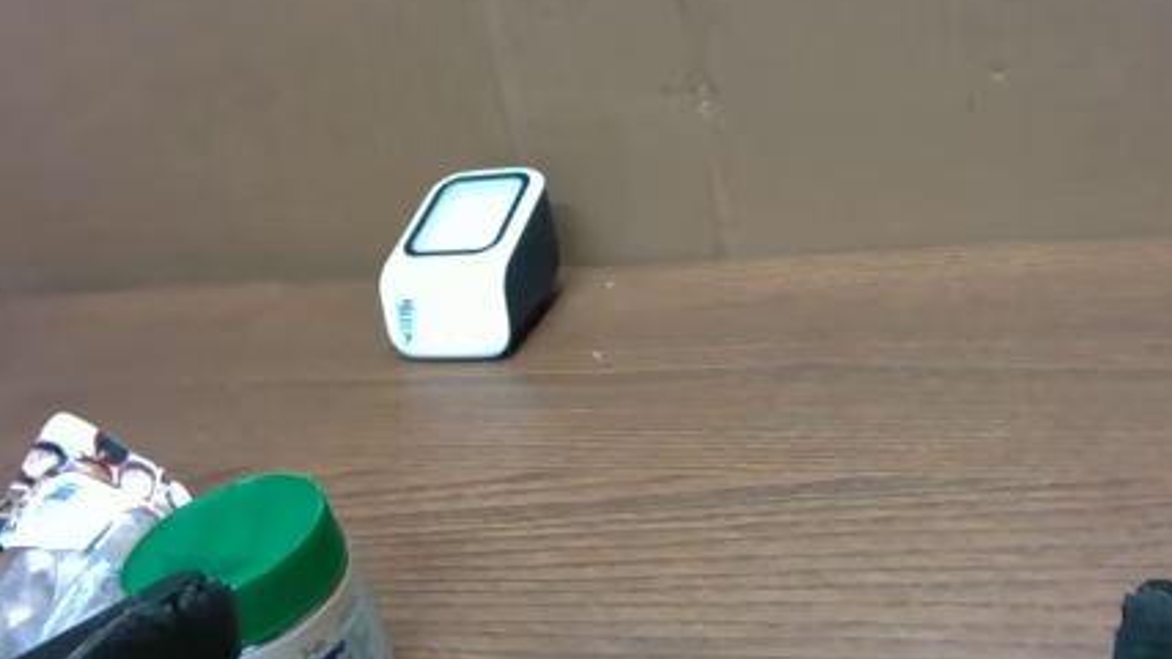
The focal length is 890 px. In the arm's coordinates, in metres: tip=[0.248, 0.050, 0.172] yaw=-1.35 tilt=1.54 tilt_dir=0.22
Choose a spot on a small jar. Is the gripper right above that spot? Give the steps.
Small jar: at (253, 534)
Going straight down, the gripper lands: below the picture
Error right in the picture ≈ -0.165 m
Error up in the picture ≈ 0.159 m
Picture right, in the arm's axes = (cos(yaw), sin(yaw)) = (cos(-1.35), sin(-1.35)) = (0.219, -0.976)
Picture up, in the arm's axes = (-sin(yaw), cos(yaw)) = (0.976, 0.219)
Move = error right · picture right + error up · picture up = -0.165 · (0.219, -0.976) + 0.159 · (0.976, 0.219) = (0.119, 0.196) m
New position = tip + move = (0.248, 0.050) + (0.119, 0.196) = (0.367, 0.246) m
Distance to move = √(0.119² + 0.196²) = 0.229 m
Lined up (within 0.02 m)? 0.229 ≥ 0.02, so no
